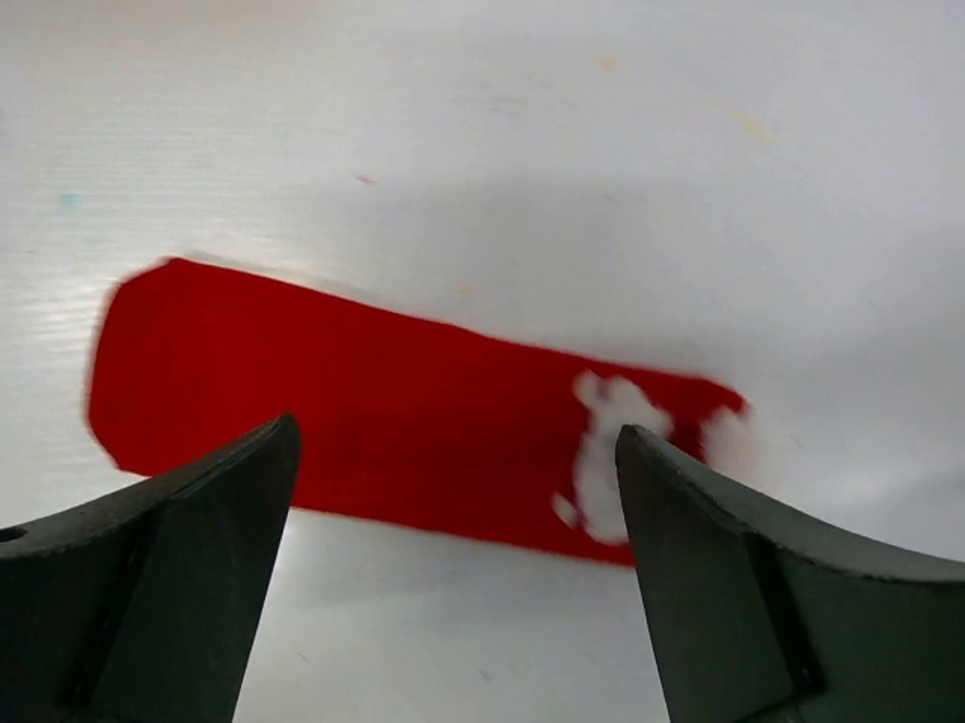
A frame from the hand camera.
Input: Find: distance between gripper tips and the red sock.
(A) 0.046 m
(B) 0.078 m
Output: B
